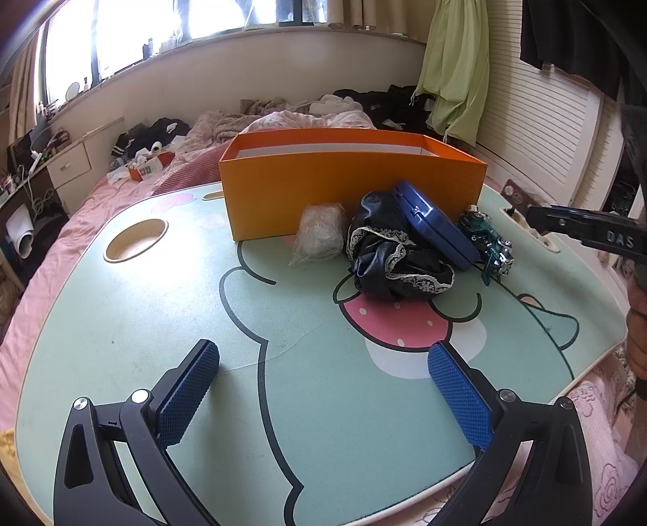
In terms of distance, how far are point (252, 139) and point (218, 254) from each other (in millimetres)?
150

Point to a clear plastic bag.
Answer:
(319, 235)

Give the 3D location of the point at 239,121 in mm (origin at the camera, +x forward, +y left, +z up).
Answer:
(853, 305, 640)

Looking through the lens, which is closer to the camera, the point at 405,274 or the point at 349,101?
the point at 405,274

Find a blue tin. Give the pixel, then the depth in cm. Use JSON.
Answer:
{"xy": [436, 222], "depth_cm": 12.3}

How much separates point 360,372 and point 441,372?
3.7cm

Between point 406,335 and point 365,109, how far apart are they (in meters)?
1.206

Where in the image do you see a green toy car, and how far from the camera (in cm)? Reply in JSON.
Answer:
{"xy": [485, 242], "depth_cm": 14.6}

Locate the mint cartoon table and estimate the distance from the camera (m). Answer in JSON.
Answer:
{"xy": [162, 323], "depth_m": 0.122}

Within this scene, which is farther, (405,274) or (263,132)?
(263,132)

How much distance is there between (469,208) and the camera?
7.26 inches

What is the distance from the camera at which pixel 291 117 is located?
1.916 feet

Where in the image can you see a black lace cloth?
(388, 259)

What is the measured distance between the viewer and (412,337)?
114 millimetres

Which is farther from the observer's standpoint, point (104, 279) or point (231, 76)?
point (231, 76)

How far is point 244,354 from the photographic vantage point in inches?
4.31

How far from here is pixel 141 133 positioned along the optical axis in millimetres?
937

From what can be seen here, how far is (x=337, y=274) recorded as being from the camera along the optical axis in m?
0.151

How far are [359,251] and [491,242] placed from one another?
10.8 cm

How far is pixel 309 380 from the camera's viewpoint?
0.326 ft

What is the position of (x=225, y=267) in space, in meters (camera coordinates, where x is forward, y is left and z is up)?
(0.160, 0.059, 0.002)

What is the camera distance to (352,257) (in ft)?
0.489
